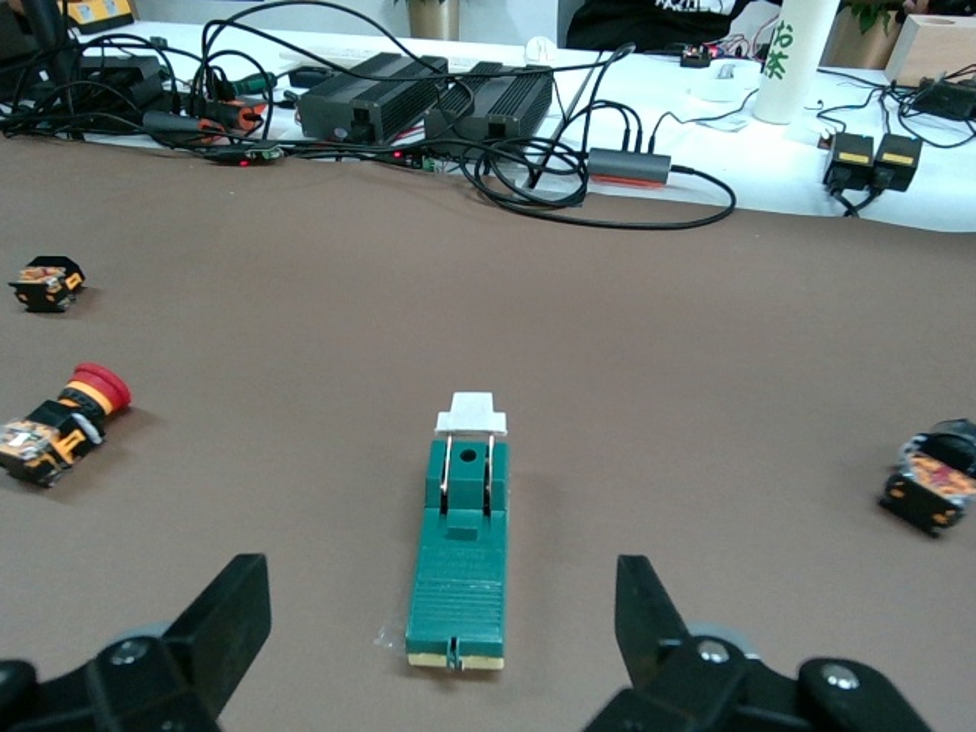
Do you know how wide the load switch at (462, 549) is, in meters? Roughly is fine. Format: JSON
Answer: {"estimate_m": 0.04}
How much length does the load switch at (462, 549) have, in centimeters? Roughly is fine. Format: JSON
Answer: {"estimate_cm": 14}
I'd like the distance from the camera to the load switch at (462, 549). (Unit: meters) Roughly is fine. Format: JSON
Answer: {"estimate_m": 0.29}
